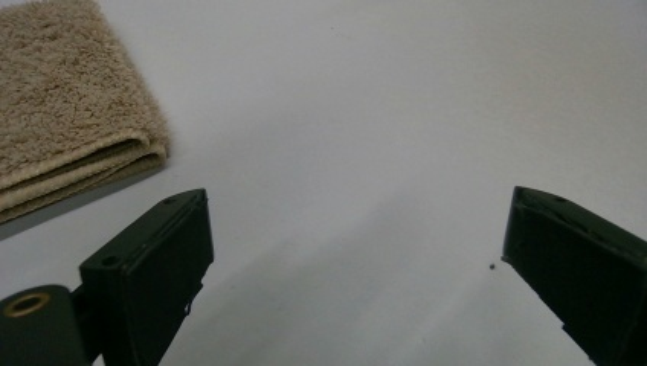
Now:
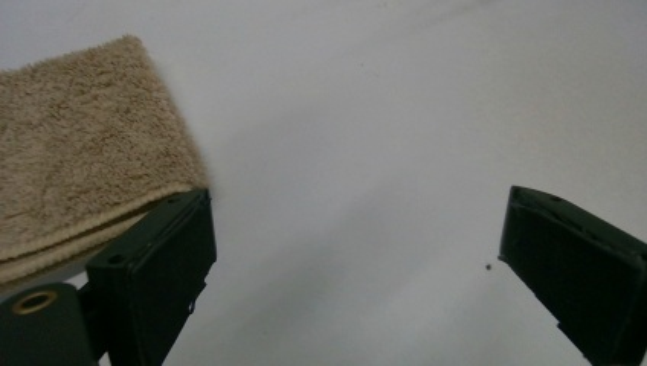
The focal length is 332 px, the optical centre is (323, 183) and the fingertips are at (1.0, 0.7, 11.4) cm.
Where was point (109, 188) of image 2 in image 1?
[51, 136]
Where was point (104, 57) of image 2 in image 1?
[50, 10]
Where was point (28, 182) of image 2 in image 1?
out of view
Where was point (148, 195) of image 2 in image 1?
[97, 142]
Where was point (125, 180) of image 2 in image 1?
[71, 129]
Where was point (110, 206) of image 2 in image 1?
[52, 154]
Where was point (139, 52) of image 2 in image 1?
[90, 5]
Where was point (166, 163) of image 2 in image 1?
[119, 112]
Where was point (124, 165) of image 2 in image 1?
[70, 114]
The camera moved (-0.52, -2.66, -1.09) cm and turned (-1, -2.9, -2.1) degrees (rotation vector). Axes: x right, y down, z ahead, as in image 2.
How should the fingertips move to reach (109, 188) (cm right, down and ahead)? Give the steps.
Match in image 1: (51, 136)
Lens distortion: small
Without the rotation = (51, 136) rotated by (1, 2.9, 2.1) degrees = (79, 123)
Shift in y = 123 - 188 = -65 px
Pixels from centre = 123 - 183 = -60 px
Depth = (focal length · move down - pixels from centre · move ahead) / shift = (332 · (-2.66) - (-60) · (-1.09)) / (-65) = (-883.12 - 65.4) / (-65) = -948.52 / (-65) = 14.6 cm
Right of the camera = (x - centre x) · depth / focal length = (109 - 323) · 14.6 / 332 = -9.4 cm
Down from the camera = (y - centre y) · depth / focal length = (188 - 183) · 14.6 / 332 = 0.2 cm
From the fingertips = (right, down, depth) - fingertips = (-9.4, 0.2, 14.6) - (1.0, 0.7, 11.4) = (-10.4, -0.5, 3.2) cm
Between the fingers? no
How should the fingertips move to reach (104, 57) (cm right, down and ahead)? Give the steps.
Match in image 1: (50, 10)
Lens distortion: small
Without the rotation = (50, 10) rotated by (1, 2.9, 2.1) degrees = (81, 0)
Shift in y = 0 - 57 = -57 px
Pixels from centre = 0 - 183 = -183 px
Depth = (focal length · move down - pixels from centre · move ahead) / shift = (332 · (-2.66) - (-183) · (-1.09)) / (-57) = (-883.12 - 199.47) / (-57) = -1082.59 / (-57) = 19.0 cm
Right of the camera ≈ -12.7 cm
Down from the camera ≈ -7.3 cm
From the fingertips = (right, down, depth) - fingertips = (-12.7, -7.3, 19.0) - (1.0, 0.7, 11.4) = (-13.7, -8.0, 7.6) cm
Between the fingers? no
